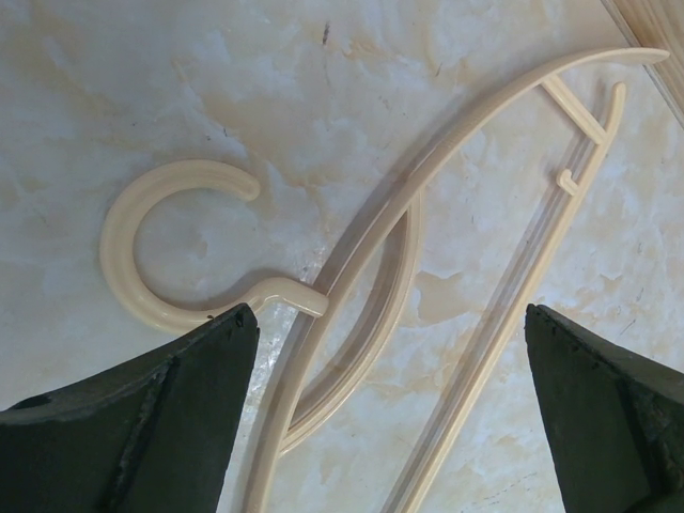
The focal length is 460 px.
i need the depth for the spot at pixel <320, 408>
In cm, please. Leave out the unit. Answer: 22.1
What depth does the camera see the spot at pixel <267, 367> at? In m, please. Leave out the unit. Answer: 0.205
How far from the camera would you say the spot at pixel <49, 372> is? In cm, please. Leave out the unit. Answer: 17.0
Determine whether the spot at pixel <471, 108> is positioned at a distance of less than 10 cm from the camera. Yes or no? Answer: No.
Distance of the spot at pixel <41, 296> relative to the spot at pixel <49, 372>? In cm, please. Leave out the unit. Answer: 2.8
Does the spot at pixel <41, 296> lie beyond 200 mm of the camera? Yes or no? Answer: No.
